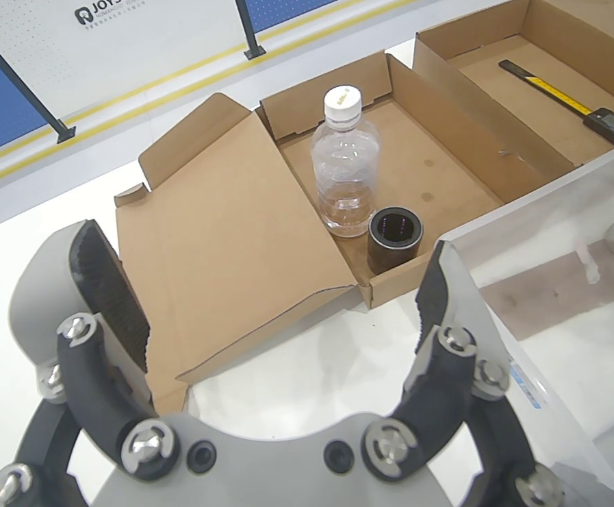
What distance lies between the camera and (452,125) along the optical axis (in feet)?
1.387

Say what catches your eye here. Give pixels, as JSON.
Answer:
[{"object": "clear bottle", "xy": [343, 172]}, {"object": "black cylinder", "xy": [393, 241]}]

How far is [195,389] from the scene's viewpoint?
0.345 meters

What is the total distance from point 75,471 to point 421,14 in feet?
8.783

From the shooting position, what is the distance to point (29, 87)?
1.771 meters

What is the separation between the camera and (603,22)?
1.532 feet

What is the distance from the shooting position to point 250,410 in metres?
0.330

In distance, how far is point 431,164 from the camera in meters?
0.444

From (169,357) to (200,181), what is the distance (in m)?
0.232

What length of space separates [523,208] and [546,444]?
0.189 metres

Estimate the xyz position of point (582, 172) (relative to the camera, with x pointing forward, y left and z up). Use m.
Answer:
(0.299, -0.244, 0.071)

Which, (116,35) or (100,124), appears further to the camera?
(100,124)

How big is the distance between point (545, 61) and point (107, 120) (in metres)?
2.364

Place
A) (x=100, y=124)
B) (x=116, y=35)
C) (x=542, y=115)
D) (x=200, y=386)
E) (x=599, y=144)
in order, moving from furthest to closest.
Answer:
(x=100, y=124) > (x=116, y=35) > (x=542, y=115) > (x=599, y=144) > (x=200, y=386)

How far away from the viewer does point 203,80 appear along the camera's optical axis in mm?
2050

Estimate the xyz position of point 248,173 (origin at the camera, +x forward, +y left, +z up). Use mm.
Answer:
(412, 75, 102)

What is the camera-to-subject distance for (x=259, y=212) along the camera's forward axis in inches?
15.03
